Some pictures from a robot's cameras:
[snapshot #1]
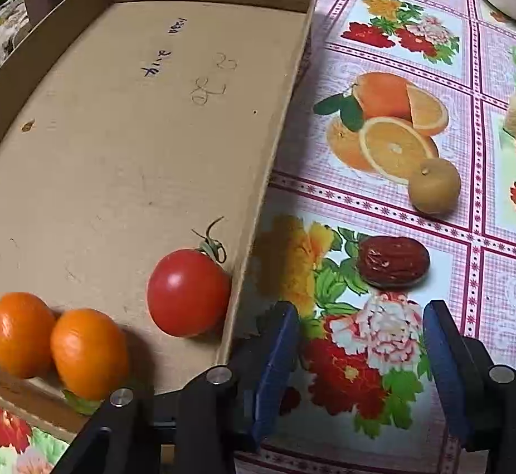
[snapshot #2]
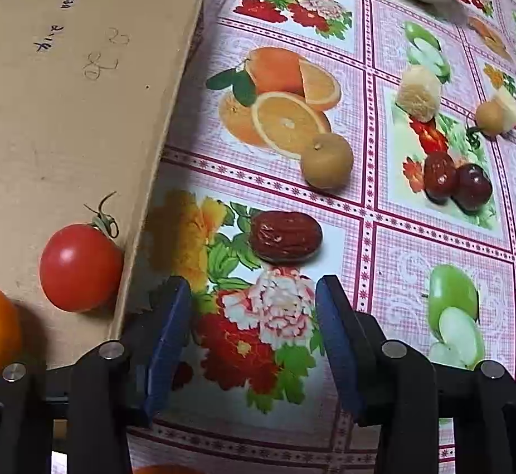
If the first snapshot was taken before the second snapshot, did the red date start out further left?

no

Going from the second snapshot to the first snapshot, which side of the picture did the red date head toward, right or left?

right

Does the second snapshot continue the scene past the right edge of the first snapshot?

yes

